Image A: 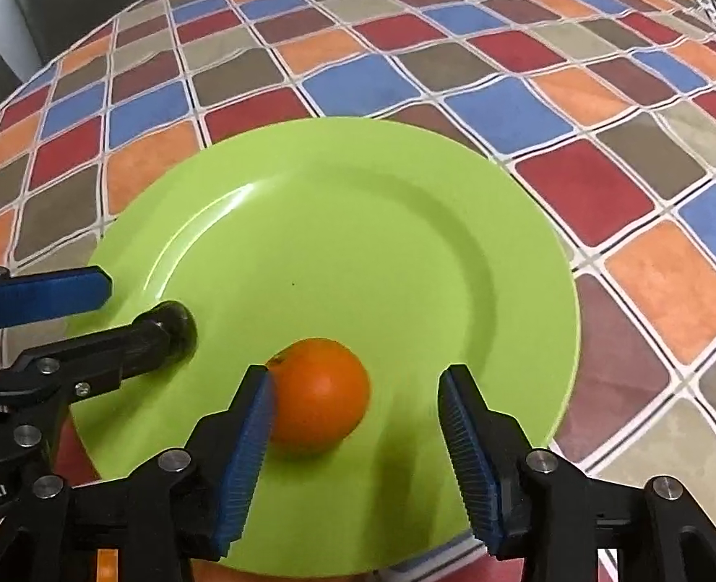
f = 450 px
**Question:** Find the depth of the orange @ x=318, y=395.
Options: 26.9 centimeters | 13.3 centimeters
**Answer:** 13.3 centimeters

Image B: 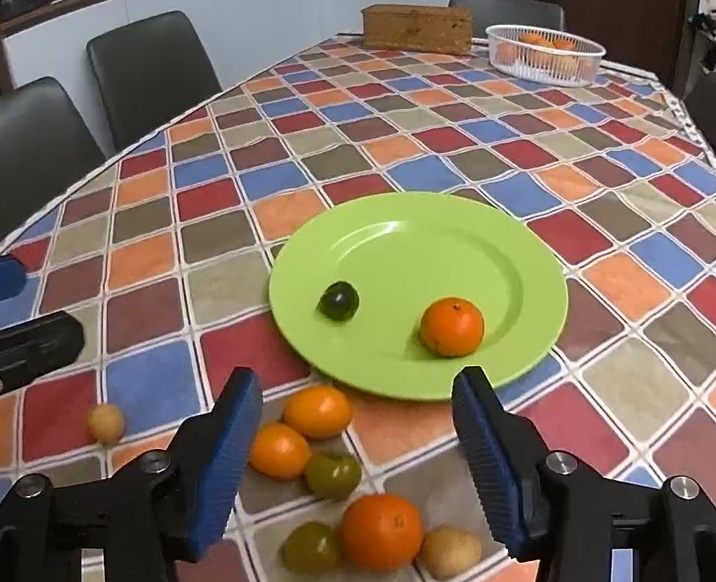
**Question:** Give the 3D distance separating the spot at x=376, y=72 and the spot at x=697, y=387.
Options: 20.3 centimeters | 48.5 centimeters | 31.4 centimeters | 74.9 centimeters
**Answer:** 74.9 centimeters

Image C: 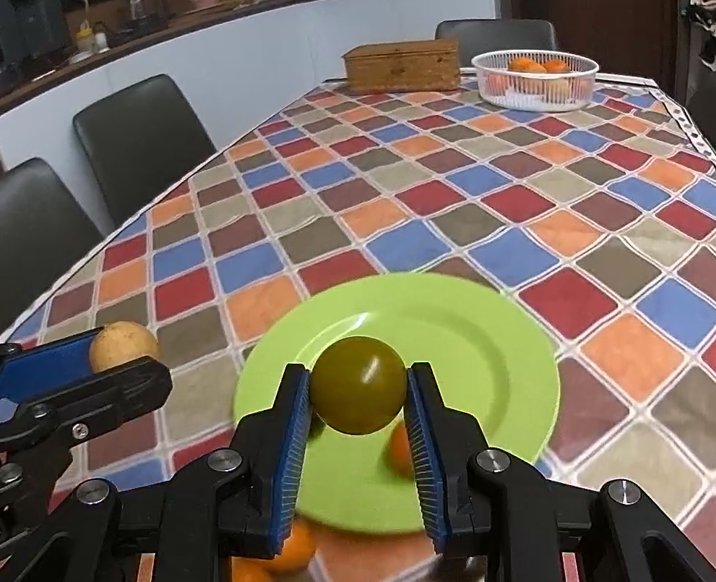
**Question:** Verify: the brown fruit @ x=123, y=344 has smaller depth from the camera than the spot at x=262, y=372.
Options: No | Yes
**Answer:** Yes

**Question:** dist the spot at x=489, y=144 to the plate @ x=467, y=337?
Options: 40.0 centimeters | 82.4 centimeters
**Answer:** 40.0 centimeters

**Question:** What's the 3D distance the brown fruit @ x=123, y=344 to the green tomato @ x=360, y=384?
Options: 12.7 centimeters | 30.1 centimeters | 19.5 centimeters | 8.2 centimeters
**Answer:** 8.2 centimeters

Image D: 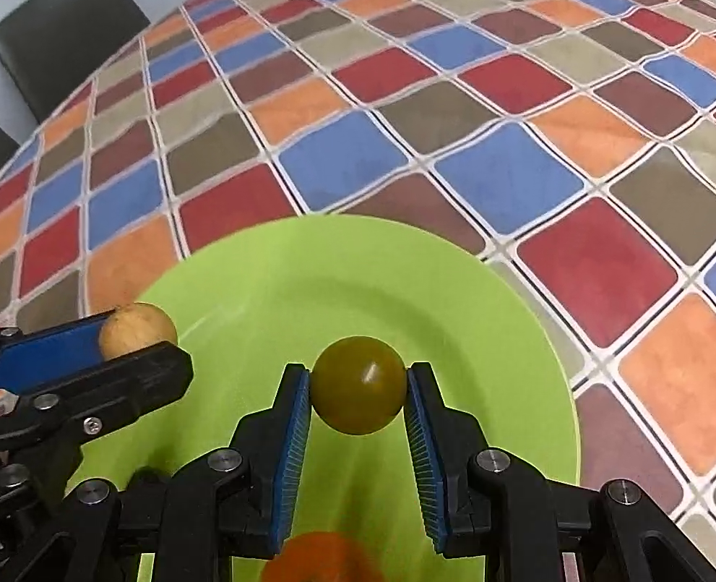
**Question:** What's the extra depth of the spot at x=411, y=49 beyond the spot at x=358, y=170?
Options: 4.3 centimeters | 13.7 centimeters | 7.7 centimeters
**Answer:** 7.7 centimeters

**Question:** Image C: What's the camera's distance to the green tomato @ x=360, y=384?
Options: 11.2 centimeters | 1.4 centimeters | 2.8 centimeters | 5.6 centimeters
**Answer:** 11.2 centimeters

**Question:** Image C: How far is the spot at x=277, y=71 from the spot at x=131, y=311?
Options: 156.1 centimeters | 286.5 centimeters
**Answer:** 156.1 centimeters

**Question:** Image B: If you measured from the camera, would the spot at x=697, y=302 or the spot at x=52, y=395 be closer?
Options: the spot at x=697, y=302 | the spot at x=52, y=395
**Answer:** the spot at x=52, y=395

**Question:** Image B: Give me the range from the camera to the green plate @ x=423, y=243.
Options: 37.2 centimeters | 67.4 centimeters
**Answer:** 37.2 centimeters

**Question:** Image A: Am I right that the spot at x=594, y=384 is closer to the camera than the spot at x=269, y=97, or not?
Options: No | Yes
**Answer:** Yes

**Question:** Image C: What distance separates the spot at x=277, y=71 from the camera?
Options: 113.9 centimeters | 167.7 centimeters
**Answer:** 167.7 centimeters

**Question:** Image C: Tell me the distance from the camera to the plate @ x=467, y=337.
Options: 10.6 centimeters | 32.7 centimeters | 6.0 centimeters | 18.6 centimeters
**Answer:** 32.7 centimeters

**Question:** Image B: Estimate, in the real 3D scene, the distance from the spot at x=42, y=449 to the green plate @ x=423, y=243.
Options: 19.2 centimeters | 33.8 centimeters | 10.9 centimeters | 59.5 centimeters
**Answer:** 33.8 centimeters

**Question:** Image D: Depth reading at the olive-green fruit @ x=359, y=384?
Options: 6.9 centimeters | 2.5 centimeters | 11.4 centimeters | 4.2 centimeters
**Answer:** 11.4 centimeters

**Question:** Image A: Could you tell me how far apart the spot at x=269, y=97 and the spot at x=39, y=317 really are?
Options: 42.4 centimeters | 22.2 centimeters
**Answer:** 22.2 centimeters

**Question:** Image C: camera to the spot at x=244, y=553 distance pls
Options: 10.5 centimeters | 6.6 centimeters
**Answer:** 6.6 centimeters

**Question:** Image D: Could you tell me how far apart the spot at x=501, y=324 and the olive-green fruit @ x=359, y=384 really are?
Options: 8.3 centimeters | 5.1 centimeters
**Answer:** 8.3 centimeters

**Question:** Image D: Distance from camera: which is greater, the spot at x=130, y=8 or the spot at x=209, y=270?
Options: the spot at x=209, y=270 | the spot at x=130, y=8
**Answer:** the spot at x=130, y=8

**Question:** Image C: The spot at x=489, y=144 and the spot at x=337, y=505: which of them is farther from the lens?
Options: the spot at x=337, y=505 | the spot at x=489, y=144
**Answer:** the spot at x=489, y=144

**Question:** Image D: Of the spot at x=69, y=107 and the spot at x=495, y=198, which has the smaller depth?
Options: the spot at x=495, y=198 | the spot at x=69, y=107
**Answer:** the spot at x=495, y=198

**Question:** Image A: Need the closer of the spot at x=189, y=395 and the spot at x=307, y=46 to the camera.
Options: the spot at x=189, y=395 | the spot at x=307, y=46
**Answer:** the spot at x=189, y=395

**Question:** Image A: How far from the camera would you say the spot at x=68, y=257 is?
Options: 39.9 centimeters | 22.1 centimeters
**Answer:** 22.1 centimeters

